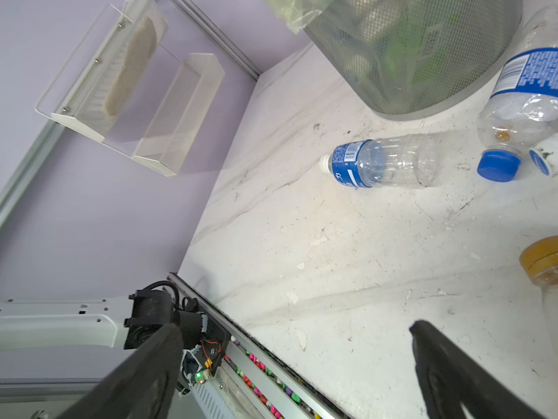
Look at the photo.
Viewed in portrait after a clockwise quarter-turn, does the blue-capped bottle at (526, 108) lie toward the top or bottom? Answer: bottom
Suppose the blue-capped bottle at (526, 108) is slid to the right in the camera's view while the gripper stays still. Relative to the gripper, is the blue-capped bottle at (526, 108) moving away from it or toward it? Answer: away from it
